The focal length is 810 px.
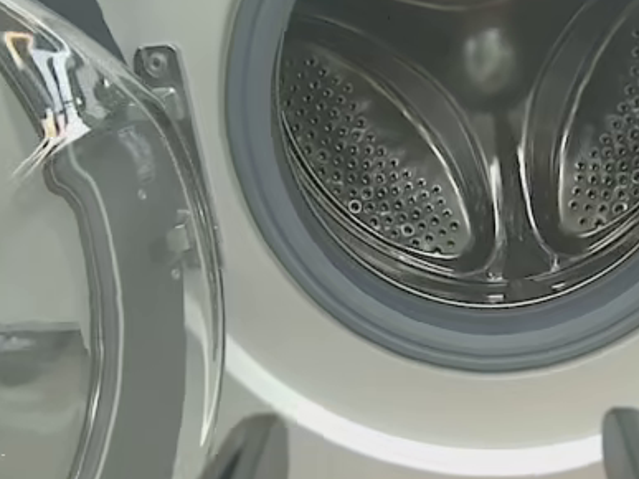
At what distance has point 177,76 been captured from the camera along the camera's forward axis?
1.503 feet

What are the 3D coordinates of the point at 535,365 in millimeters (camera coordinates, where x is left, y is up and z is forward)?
(-137, -81, 496)

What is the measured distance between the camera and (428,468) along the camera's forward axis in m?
0.52

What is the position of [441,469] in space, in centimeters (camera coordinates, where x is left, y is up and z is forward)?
(-8.0, -15.1, 51.5)

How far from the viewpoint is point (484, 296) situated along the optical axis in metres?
0.51

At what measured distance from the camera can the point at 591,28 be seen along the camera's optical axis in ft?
2.38

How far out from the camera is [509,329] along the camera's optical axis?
1.598 feet

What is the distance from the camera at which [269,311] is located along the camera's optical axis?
1.667 ft

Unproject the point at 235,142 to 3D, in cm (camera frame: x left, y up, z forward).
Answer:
(4.8, 5.6, 49.6)

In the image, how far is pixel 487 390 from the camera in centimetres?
50.9

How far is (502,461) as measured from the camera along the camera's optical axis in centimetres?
50.9

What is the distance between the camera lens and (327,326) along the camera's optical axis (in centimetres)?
50.7
